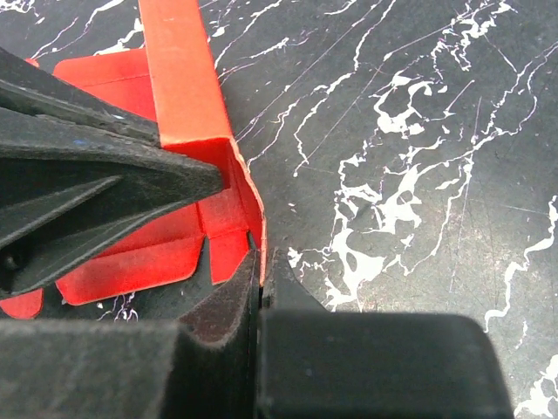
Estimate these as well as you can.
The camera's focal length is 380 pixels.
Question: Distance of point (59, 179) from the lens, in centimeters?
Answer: 11

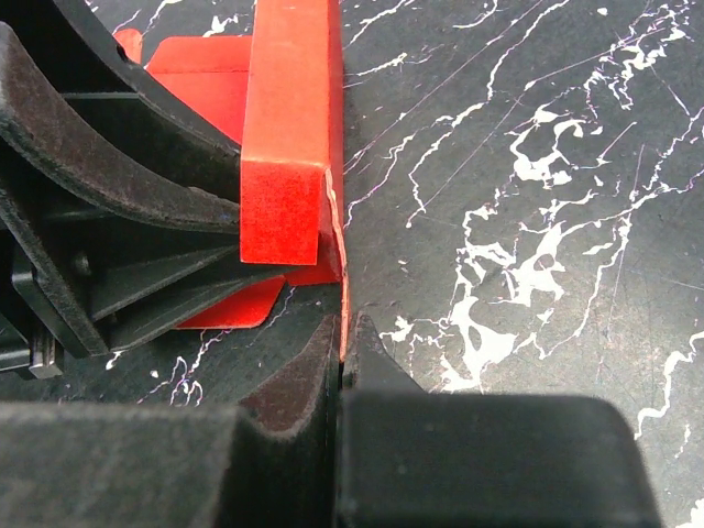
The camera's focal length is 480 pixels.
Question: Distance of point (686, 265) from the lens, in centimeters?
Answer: 18

